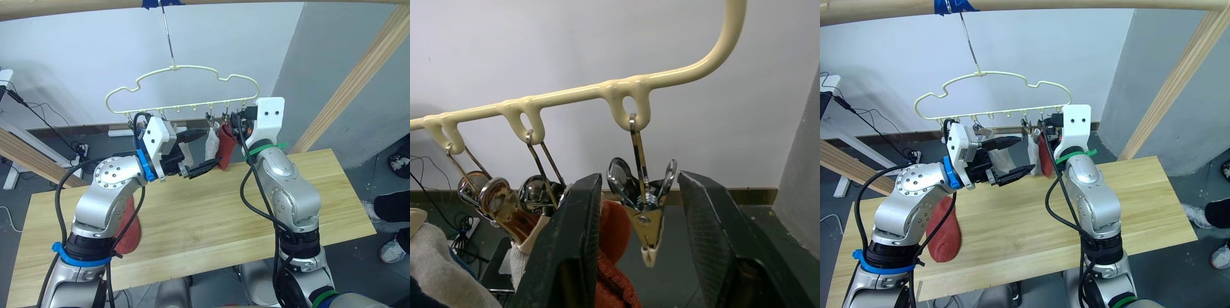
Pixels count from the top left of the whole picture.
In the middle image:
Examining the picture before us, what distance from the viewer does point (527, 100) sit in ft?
0.47

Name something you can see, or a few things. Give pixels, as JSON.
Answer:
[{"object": "empty metal clip", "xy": [642, 212]}]

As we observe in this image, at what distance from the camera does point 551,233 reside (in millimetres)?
67

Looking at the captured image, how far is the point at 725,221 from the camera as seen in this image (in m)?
0.07

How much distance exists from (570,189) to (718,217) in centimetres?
4.7

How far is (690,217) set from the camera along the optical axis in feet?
0.31

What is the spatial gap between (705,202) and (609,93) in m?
0.07

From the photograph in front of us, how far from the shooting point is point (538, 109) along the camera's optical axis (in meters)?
0.14

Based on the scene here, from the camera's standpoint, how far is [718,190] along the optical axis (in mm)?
78

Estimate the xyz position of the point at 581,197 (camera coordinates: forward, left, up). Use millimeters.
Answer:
(78, 11, -14)

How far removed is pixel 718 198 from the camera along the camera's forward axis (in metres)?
0.07

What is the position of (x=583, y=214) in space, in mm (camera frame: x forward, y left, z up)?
(71, 9, -17)

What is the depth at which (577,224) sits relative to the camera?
0.223 feet
